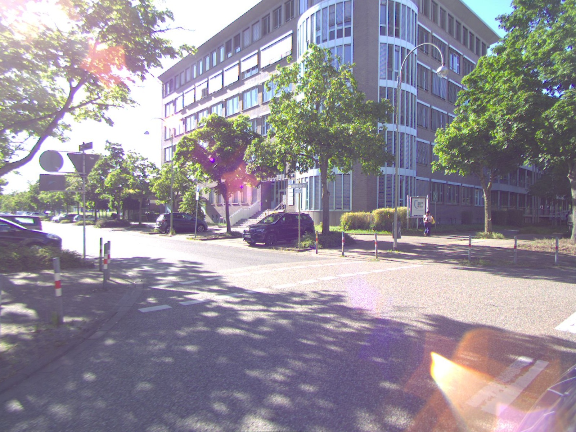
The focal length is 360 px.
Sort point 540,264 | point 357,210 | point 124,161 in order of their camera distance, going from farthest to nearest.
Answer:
point 124,161 > point 357,210 > point 540,264

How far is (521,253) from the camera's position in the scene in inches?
563

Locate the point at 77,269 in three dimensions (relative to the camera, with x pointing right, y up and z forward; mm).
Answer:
(-5606, -1372, 9303)

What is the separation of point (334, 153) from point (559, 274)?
37.2 ft

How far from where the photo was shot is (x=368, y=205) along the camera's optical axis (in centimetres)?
2903

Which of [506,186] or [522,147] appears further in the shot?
[506,186]

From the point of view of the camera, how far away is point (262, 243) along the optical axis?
62.8 feet

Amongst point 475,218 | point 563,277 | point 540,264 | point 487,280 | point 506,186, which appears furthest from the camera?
point 506,186

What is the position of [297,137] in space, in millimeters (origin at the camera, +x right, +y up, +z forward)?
(386, 3271, 15522)

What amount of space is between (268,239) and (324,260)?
6.01 m

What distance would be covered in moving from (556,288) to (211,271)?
7848mm

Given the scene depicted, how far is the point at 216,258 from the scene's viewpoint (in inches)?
473

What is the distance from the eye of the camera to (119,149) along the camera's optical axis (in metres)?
41.1

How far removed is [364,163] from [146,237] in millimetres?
14406

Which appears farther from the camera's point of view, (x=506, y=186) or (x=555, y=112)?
(x=506, y=186)

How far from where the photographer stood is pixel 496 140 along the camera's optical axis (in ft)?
72.4

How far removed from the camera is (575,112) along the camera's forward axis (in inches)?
548

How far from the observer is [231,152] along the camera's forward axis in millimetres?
21209

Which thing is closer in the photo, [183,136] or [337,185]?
[183,136]

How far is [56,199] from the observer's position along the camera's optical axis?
64.5m

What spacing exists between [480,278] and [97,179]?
40797 millimetres

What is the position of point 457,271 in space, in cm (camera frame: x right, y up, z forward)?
(458, -145, 994)

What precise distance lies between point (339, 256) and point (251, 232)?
565cm
